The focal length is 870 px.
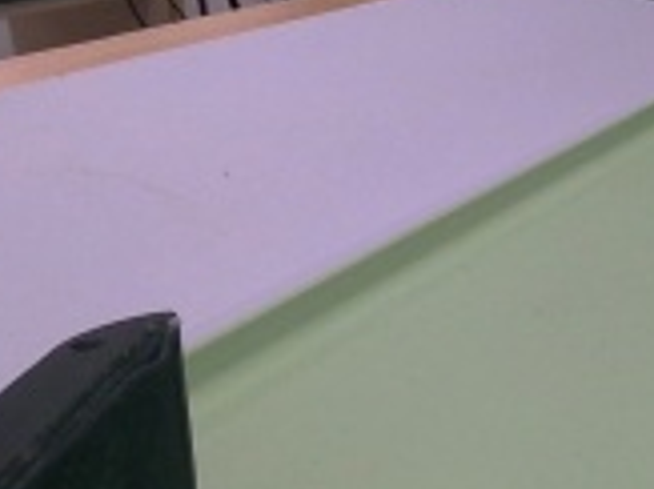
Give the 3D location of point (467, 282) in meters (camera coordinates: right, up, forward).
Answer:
(0.045, -0.012, 0.272)

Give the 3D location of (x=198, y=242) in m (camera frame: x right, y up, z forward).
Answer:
(-0.041, 0.000, 0.298)

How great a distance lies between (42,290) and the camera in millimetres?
272

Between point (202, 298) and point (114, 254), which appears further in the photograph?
point (114, 254)

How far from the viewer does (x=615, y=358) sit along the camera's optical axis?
0.236 m

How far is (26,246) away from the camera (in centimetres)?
29.6

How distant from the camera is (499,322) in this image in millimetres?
252

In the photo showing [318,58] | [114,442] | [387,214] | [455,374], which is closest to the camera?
[114,442]

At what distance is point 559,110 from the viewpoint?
0.411 meters

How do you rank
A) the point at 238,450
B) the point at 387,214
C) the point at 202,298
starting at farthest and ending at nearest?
the point at 387,214 > the point at 202,298 > the point at 238,450

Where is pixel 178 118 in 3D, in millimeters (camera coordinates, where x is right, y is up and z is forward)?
(-62, 54, 395)

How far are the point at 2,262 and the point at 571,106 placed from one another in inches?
10.39

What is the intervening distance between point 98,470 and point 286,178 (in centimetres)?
27.0

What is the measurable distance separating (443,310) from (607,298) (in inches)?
2.11

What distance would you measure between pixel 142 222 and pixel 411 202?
0.095 meters

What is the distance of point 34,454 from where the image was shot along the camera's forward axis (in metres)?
0.070

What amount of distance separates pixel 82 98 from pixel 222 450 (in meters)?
0.247

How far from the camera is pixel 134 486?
8.2 centimetres

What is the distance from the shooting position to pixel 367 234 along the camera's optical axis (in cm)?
30.4

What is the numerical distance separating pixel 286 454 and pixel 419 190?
0.153m

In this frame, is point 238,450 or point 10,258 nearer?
point 238,450

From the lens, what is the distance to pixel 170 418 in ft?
0.290

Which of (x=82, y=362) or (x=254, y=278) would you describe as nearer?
(x=82, y=362)
